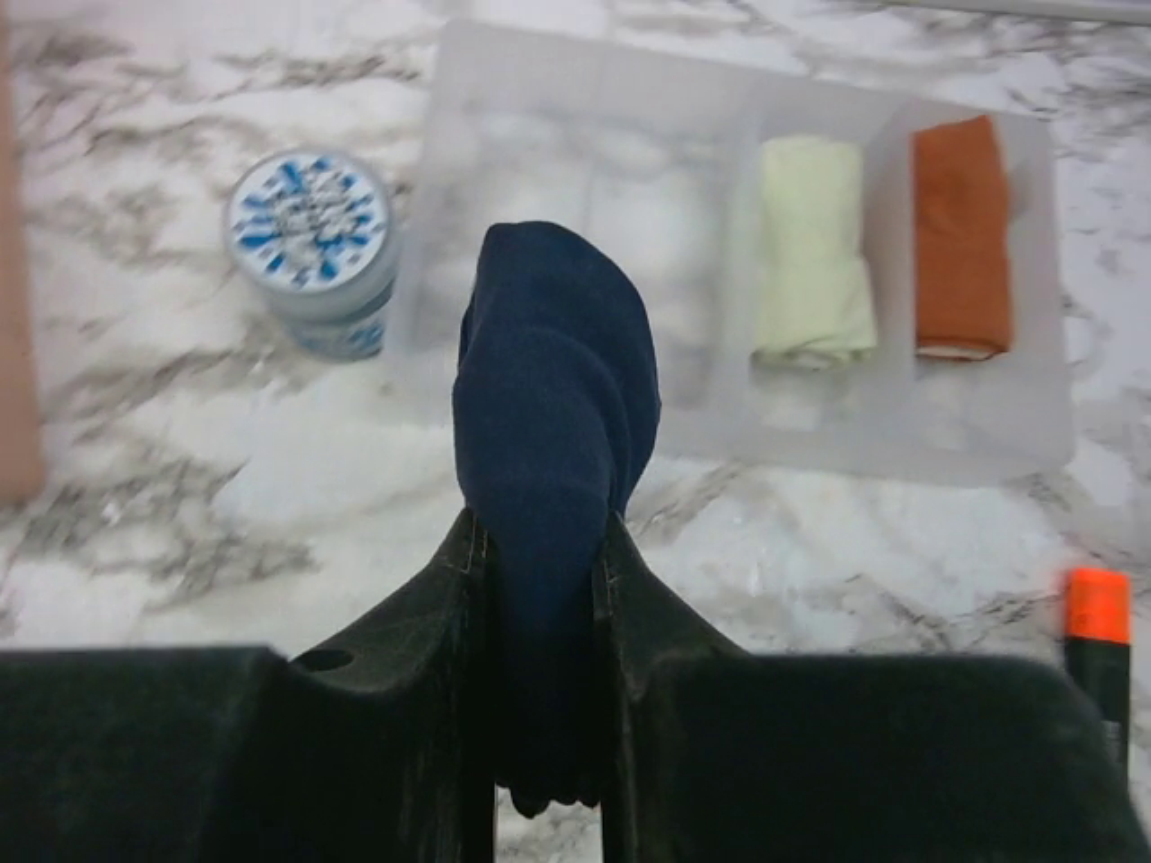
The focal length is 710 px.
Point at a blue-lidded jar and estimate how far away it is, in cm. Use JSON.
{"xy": [310, 216], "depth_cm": 26.7}
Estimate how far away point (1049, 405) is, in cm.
30.3
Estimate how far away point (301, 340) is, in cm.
30.5
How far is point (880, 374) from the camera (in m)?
0.315
